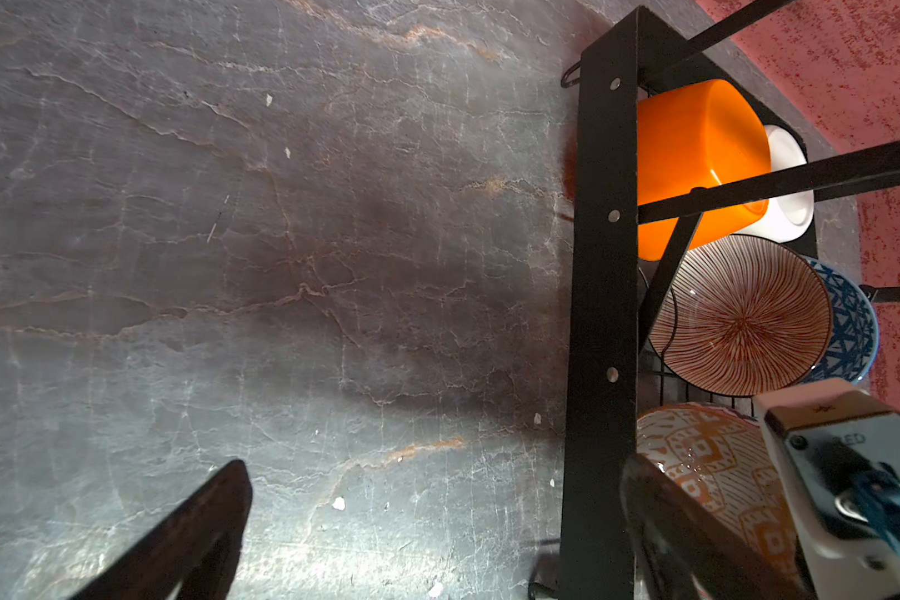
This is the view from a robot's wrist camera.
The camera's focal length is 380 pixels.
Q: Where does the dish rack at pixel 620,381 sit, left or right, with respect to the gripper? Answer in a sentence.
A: For alignment with the dish rack at pixel 620,381, the direction of travel is right.
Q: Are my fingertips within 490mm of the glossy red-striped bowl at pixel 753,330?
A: Yes
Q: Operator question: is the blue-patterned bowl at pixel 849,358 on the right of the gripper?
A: Yes
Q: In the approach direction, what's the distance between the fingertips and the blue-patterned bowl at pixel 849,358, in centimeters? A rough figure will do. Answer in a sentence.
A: The remaining forward travel before the fingers are even with the blue-patterned bowl at pixel 849,358 is 15cm.
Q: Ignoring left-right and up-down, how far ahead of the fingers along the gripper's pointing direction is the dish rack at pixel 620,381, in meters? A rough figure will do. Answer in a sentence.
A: The forward distance from the fingertips along the approach axis to the dish rack at pixel 620,381 is 0.10m.
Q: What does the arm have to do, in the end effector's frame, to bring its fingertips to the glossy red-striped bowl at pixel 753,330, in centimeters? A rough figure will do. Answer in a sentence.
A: Measured from the fingertips in gripper coordinates, the glossy red-striped bowl at pixel 753,330 lies 25cm to the right, 9cm down and 18cm forward.
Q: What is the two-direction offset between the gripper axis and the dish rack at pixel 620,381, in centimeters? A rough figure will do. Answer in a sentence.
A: To line the gripper up with the dish rack at pixel 620,381 in its own frame, it should move 11cm to the right and 7cm down.
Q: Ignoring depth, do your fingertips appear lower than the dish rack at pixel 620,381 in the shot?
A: Yes.
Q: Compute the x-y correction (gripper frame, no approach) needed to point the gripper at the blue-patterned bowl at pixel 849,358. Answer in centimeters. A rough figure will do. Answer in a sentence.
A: The alignment correction needed for the blue-patterned bowl at pixel 849,358 in the tool frame is 30cm to the right and 9cm down.
